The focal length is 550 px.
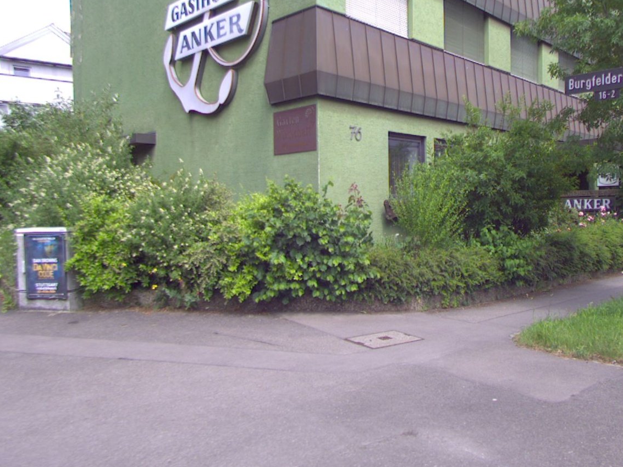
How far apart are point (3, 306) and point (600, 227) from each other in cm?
1211

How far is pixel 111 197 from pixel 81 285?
1694 mm

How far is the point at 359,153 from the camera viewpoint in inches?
417

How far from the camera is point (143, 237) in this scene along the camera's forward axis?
24.6ft

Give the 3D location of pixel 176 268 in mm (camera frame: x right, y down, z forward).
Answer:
(-1823, 457, 7527)

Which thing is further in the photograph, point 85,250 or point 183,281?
point 85,250

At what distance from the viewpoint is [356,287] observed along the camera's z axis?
24.5ft

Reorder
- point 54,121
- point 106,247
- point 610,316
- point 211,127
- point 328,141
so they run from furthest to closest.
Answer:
1. point 211,127
2. point 54,121
3. point 328,141
4. point 106,247
5. point 610,316

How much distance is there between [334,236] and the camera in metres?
7.54

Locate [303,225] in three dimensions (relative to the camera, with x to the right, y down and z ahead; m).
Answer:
(-0.10, -0.10, 7.26)

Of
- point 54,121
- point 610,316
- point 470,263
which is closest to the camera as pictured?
point 610,316

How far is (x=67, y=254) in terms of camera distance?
7665mm

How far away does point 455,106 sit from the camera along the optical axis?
12.6 m

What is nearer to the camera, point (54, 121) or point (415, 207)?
point (415, 207)

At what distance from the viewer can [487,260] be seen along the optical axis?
28.6ft

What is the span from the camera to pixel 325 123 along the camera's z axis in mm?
9879

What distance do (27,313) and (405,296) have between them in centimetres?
522

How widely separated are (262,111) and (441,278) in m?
5.10

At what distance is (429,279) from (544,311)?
5.84 ft

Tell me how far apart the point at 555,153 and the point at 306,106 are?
4.55 meters

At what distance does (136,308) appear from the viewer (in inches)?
307

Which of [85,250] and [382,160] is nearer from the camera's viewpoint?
[85,250]

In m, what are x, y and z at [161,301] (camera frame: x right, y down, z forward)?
(-2.12, 0.93, 7.88)
